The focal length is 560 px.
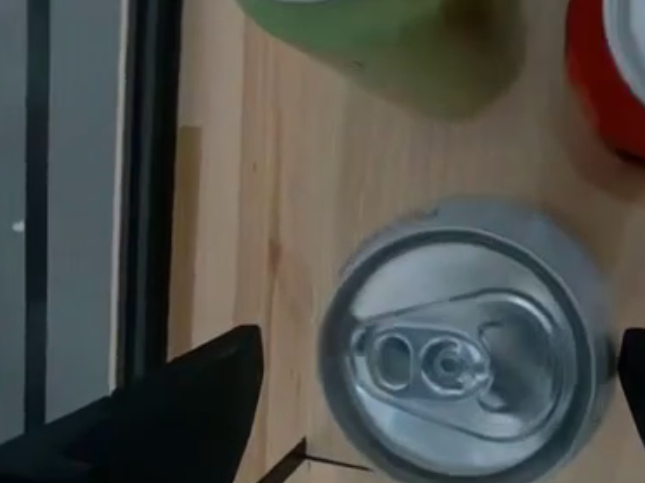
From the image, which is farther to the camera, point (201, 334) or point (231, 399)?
point (201, 334)

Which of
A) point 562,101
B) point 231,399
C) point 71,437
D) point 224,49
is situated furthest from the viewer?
point 224,49

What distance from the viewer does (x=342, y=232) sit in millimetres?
281

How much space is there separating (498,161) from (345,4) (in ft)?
0.382

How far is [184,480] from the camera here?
7.7cm

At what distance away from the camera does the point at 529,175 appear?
0.671 ft

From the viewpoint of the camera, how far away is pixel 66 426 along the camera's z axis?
0.068 metres

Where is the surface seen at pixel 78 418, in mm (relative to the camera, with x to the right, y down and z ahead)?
(-29, 21, 71)

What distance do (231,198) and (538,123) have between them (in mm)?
169

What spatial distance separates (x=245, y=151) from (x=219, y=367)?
22.9 centimetres

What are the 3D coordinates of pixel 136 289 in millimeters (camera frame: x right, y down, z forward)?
(-100, 27, 322)

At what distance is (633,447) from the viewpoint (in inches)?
7.51

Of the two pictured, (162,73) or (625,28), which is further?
(162,73)

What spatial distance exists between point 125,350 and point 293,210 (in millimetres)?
125

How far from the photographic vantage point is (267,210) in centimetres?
30.1

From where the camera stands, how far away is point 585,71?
0.331ft

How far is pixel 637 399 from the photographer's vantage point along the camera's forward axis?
0.095 meters
